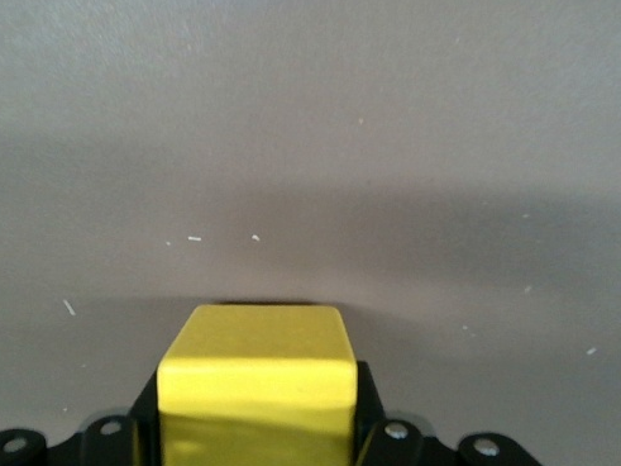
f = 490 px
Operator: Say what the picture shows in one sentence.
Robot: A yellow block-shaped piece sits between black parts with screws at the bottom of the view, in front of a grey surface dotted with small pale specks.
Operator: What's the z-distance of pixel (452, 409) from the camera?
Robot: 7.5 in
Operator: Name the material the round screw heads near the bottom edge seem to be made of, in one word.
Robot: Metal
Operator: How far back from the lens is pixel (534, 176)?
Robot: 6.7 in
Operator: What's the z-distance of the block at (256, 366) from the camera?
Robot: 5.1 in
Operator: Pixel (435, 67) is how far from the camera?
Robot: 6.3 in
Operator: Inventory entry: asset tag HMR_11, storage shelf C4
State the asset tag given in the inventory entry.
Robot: The asset tag is HMR_11.
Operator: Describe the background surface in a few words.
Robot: A plain grey surface with pale specks
